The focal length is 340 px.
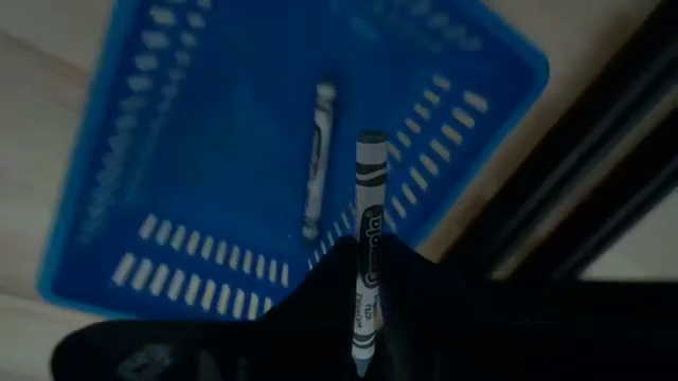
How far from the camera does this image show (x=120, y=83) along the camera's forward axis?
98 millimetres

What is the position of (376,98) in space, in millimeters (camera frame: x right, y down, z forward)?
(16, -43, 154)

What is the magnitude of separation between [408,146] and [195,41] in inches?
3.81

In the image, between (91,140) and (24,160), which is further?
(24,160)

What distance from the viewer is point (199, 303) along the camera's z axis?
148 millimetres

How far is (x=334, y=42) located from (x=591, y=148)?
5.36 inches

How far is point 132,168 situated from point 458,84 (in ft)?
0.468

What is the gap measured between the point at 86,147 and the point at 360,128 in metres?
0.105

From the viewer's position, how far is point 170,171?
0.523 feet

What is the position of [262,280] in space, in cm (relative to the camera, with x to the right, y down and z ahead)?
(-4.0, 4.4, 17.2)

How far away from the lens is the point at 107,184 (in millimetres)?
131

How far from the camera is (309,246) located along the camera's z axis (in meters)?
0.182

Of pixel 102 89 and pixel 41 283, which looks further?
pixel 41 283

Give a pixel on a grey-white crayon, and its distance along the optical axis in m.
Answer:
(369, 212), 0.102 m

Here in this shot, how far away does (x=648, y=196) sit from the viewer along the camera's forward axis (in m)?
0.180

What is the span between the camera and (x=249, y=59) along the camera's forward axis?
0.141 metres

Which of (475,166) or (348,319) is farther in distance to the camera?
(475,166)

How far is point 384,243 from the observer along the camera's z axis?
0.320ft
